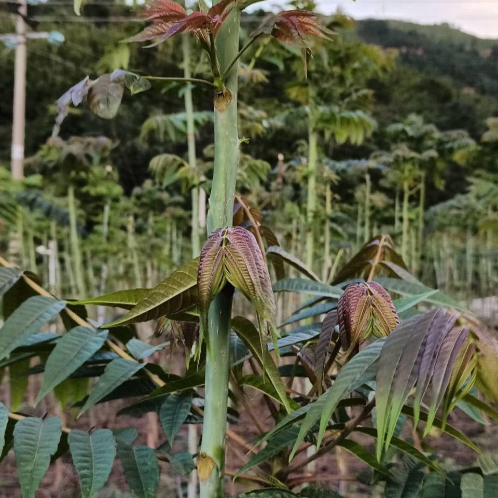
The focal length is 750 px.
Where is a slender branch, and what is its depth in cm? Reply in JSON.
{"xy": [337, 439], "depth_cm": 75.4}
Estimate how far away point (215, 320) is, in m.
0.682
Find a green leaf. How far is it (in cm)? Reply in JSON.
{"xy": [341, 389], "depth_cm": 61.1}
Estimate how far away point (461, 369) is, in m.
0.598
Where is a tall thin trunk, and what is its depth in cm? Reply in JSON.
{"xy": [311, 192], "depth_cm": 299.5}
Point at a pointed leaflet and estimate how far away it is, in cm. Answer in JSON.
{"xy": [404, 367], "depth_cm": 59.5}
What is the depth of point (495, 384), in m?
0.592
